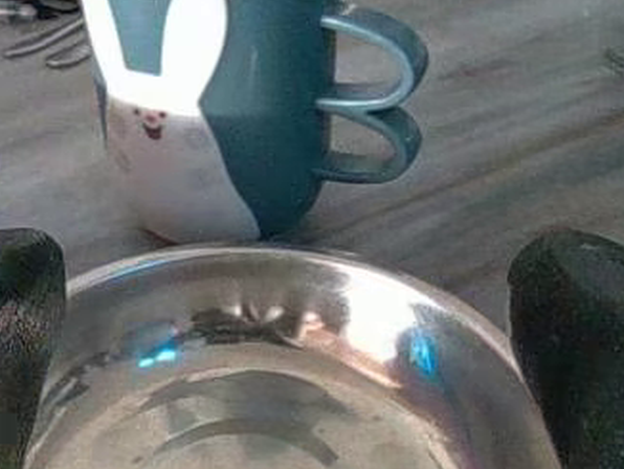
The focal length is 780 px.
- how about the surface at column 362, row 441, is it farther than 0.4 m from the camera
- No.
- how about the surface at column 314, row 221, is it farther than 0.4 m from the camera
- No.
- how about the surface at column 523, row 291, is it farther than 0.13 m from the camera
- No.
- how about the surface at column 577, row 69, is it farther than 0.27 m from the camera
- Yes.
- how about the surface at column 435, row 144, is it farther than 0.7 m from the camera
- No.
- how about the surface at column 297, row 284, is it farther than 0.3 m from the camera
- No.
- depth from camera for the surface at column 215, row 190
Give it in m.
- 0.233 m.
